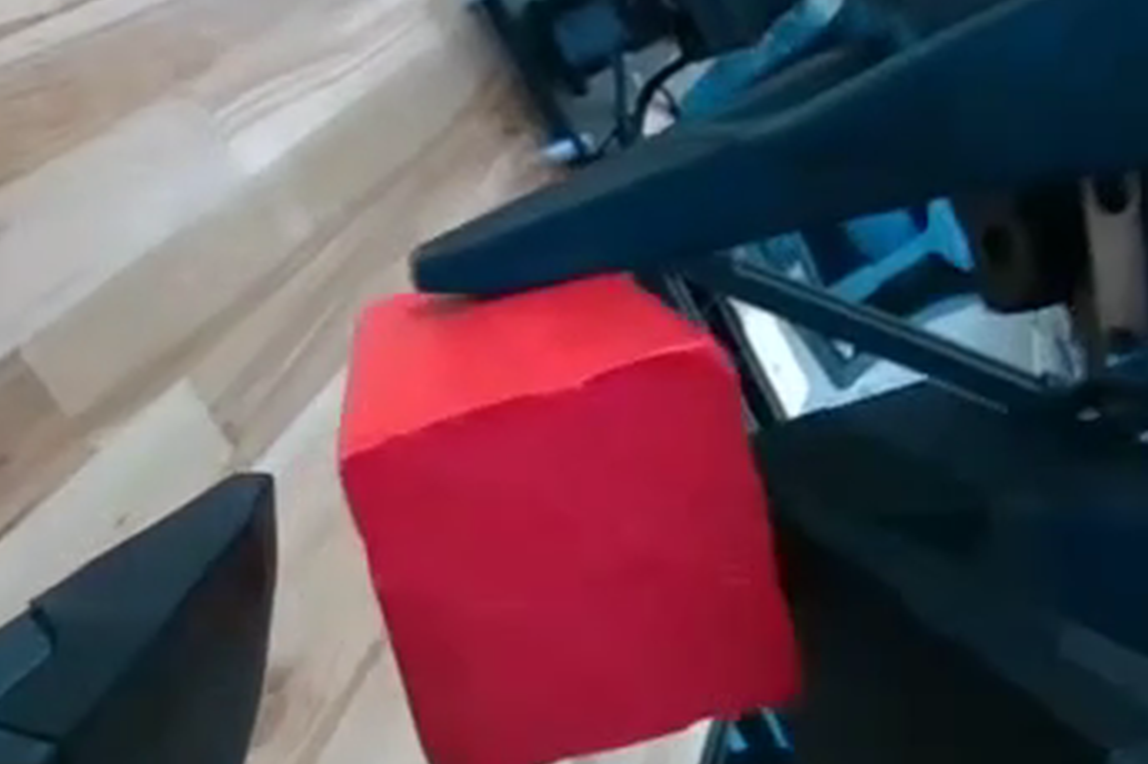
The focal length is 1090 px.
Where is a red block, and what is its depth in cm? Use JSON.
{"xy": [548, 482], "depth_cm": 8.0}
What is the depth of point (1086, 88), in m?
0.102
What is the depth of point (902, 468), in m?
0.131
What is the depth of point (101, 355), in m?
0.374
